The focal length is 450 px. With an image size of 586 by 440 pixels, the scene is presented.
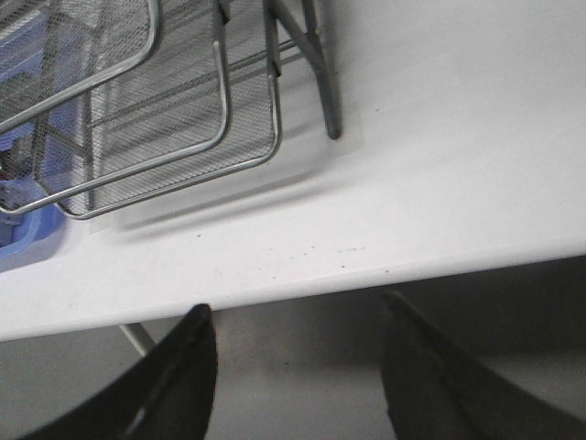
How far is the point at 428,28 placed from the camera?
34.1 centimetres

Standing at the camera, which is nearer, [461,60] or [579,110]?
[579,110]

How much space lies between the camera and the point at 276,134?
12.43 inches

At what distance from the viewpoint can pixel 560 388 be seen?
85.6 cm

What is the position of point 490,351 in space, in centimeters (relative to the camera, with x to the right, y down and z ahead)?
(41.2, 29.2, 93.6)

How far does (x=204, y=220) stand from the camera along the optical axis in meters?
0.40

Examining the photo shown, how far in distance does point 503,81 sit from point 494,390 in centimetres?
28.0

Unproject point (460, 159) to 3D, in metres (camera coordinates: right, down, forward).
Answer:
(0.113, -0.034, 0.302)

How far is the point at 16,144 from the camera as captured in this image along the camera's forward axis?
44.6 centimetres

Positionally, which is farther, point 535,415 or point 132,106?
point 132,106

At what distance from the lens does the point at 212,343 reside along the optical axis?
105mm

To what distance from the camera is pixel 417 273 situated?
0.983ft

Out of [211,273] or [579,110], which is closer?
[579,110]

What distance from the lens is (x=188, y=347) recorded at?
0.09 m

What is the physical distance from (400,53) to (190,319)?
0.30m

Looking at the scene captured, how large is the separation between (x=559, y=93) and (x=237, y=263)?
0.26 m

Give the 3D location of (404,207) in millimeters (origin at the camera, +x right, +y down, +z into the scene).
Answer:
(79, -1, 312)

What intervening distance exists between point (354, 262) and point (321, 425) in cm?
91.0

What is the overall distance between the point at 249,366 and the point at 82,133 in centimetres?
92.7

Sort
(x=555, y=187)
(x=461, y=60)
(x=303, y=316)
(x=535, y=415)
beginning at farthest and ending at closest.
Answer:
1. (x=303, y=316)
2. (x=461, y=60)
3. (x=555, y=187)
4. (x=535, y=415)

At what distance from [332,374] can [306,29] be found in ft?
3.02

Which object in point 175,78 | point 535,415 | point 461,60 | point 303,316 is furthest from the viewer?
point 303,316

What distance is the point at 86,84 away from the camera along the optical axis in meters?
0.26
